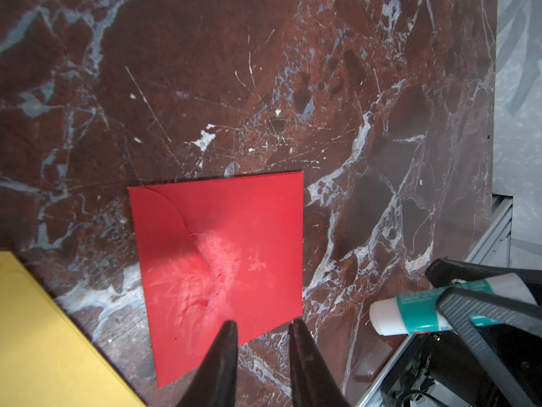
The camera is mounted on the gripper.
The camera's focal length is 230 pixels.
Taking 0.16 m as the threshold, is the point at (x=13, y=101) beyond it from the camera? Write 1 for yes and 0 for no.
0
How much distance separates the camera from the point at (x=328, y=102) in metres? No need to be exact.
approx. 0.17 m
does the point at (x=256, y=88) sit further than 0.06 m away from the lens
Write 1 for yes and 0 for no.
1
